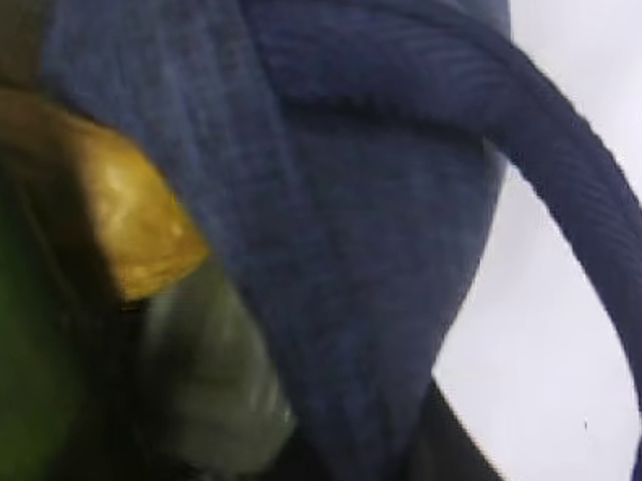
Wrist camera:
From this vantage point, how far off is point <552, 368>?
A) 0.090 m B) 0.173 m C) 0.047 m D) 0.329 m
D) 0.329 m
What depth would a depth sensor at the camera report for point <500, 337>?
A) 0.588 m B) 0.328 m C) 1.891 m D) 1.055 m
B) 0.328 m
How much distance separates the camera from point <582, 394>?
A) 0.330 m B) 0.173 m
A) 0.330 m
